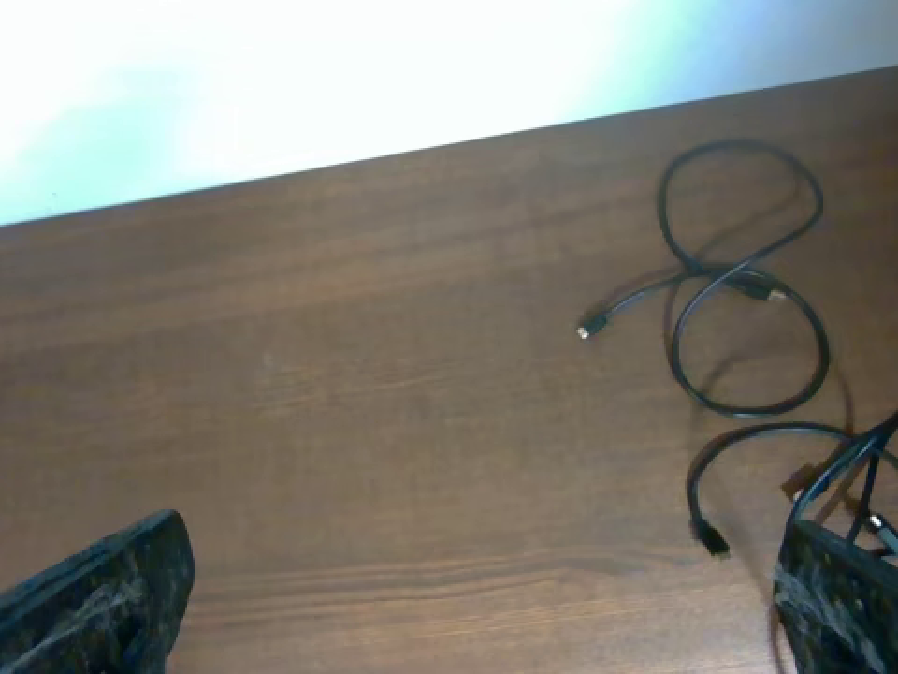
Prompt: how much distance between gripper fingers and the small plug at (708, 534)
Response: ~43.9 centimeters

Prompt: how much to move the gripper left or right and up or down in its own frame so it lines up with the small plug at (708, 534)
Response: right: 17.1 centimeters, down: 27.1 centimeters

